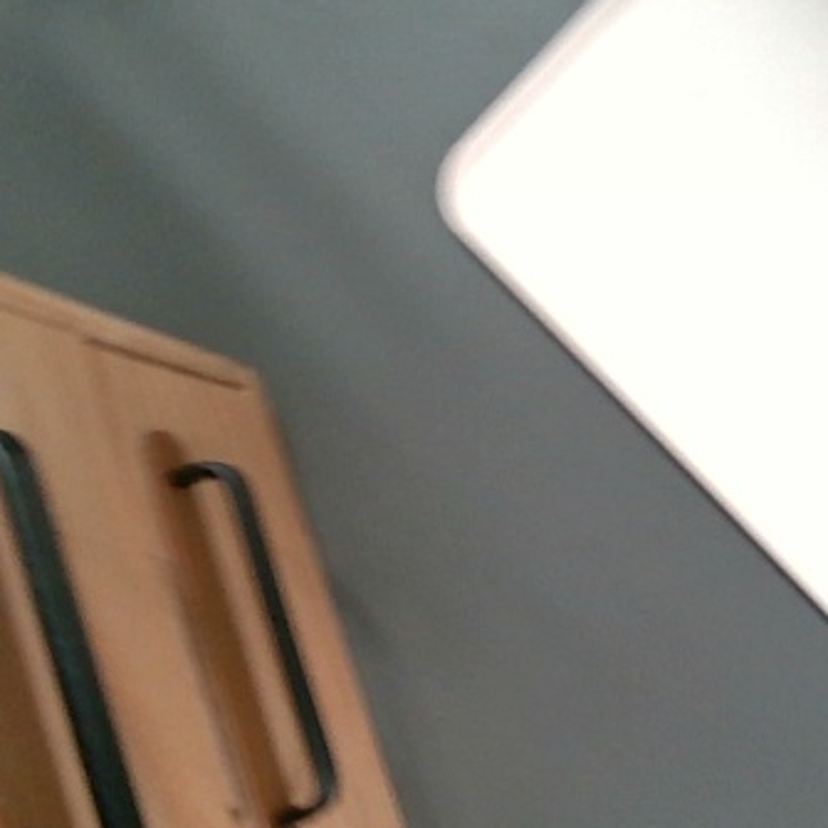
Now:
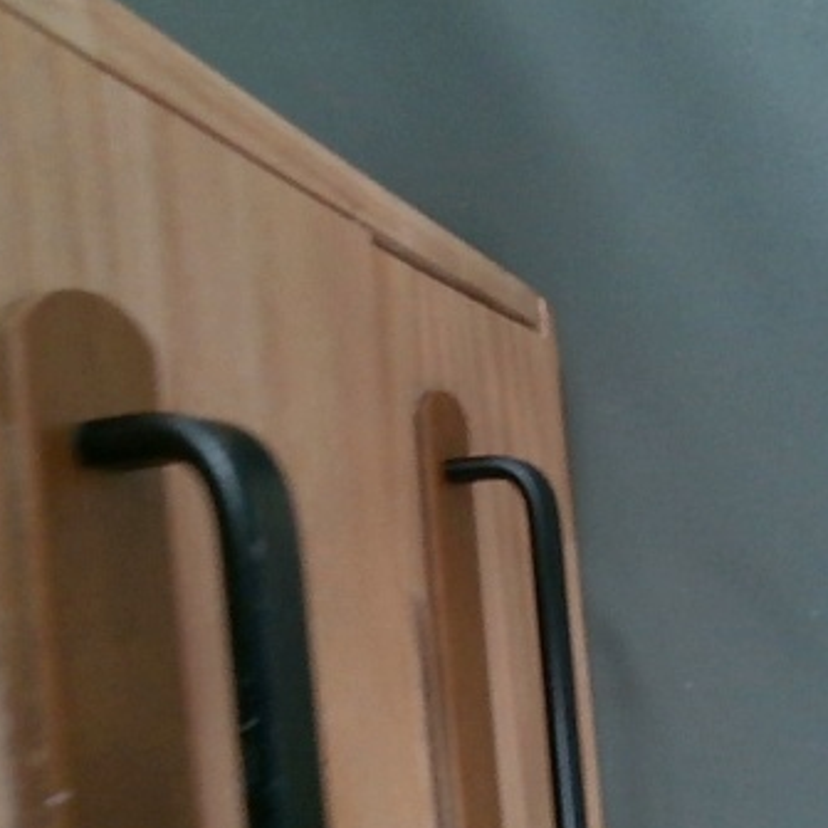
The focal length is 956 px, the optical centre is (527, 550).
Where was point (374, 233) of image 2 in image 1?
[87, 337]
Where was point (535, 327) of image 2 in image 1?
[240, 387]
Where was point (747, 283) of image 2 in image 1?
[385, 328]
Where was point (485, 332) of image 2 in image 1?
[194, 392]
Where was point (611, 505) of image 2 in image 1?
[329, 503]
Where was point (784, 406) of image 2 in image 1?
[428, 406]
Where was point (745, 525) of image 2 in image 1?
[421, 493]
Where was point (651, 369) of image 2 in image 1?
[334, 401]
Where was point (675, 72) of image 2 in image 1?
[306, 196]
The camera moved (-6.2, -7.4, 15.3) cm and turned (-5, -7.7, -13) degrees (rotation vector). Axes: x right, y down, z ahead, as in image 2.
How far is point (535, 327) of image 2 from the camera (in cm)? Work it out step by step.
Match in image 1: (240, 387)
Lens distortion: small
With the camera's turn undone = (240, 387) rotated by (5, 7.7, 13) degrees = (422, 260)
Parallax in x = 422 − 535 = -113 px
Pixels from centre = 422 − 527 = -105 px
Depth = (focal length × move right − pixels from centre × move ahead) ÷ parallax = (956 × (-6.2) − (-105) × 15.3) ÷ (-113) = (-5927.2 − (-1606.5)) ÷ (-113) = -4320.7 ÷ (-113) = 38.2 cm
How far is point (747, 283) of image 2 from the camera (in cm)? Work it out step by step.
Match in image 1: (385, 328)
Lens distortion: small
With the camera's turn undone = (385, 328) rotated by (5, 7.7, 13) degrees = (575, 228)
Parallax in x = 575 − 747 = -172 px
Pixels from centre = 575 − 527 = 48 px
Depth = (focal length × move right − pixels from centre × move ahead) ÷ parallax = (956 × (-6.2) − 48 × 15.3) ÷ (-172) = (-5927.2 − 734.4) ÷ (-172) = -6661.6 ÷ (-172) = 38.7 cm
